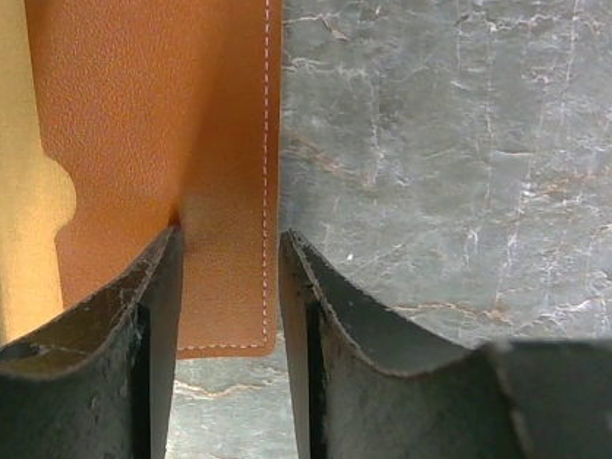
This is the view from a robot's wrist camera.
### Say how far the tool tip is from the card holder @ 119,95. In millimeters, please.
Approximately 46mm.

